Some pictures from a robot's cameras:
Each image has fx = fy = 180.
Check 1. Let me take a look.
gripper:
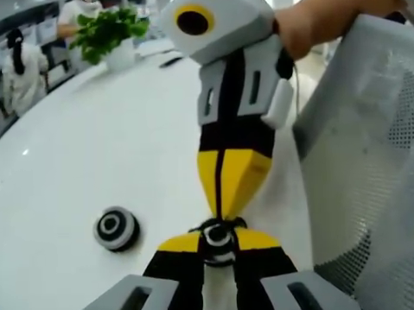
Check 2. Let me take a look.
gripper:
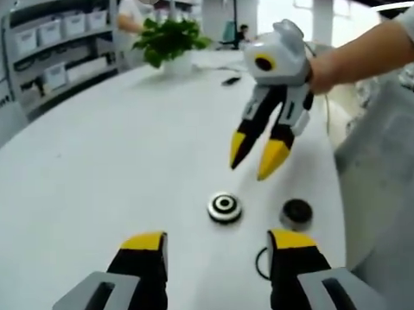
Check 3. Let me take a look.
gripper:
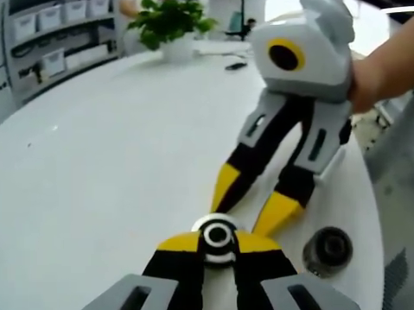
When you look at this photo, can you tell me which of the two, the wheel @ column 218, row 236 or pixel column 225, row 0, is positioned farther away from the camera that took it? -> pixel column 225, row 0
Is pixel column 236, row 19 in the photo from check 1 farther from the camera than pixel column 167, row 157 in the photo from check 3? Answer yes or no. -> no
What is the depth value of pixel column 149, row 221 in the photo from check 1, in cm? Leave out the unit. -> 15.7
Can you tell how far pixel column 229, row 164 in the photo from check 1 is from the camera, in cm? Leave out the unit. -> 11.1
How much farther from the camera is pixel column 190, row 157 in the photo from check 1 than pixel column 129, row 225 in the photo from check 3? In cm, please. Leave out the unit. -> 6.7
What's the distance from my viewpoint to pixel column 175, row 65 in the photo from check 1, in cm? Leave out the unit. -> 55.3
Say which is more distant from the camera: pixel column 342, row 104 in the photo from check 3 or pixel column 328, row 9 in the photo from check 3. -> pixel column 342, row 104 in the photo from check 3
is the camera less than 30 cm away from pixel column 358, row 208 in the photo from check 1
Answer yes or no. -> yes
